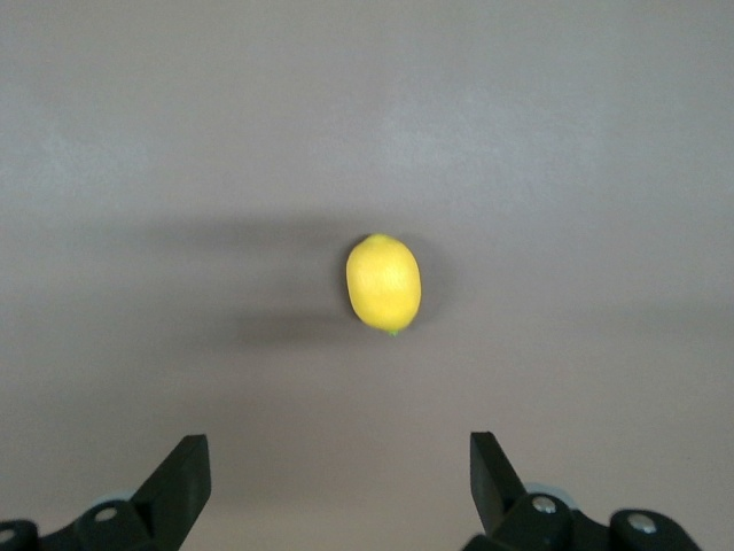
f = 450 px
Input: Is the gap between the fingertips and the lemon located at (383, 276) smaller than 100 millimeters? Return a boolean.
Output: false
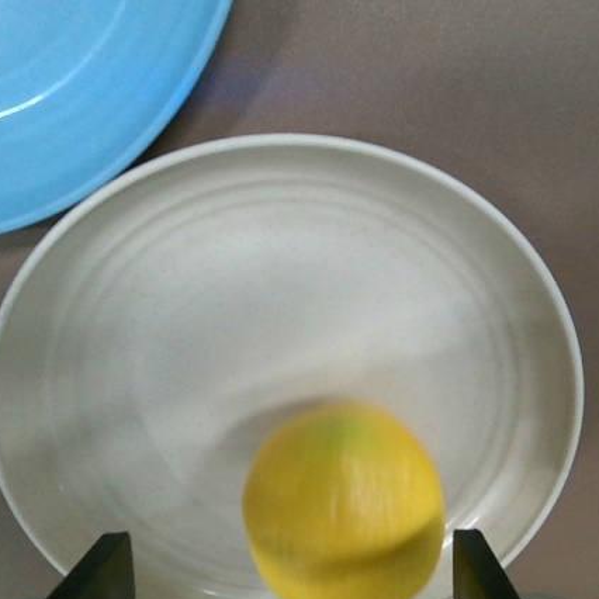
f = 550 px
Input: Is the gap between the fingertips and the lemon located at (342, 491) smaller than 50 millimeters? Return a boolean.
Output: true
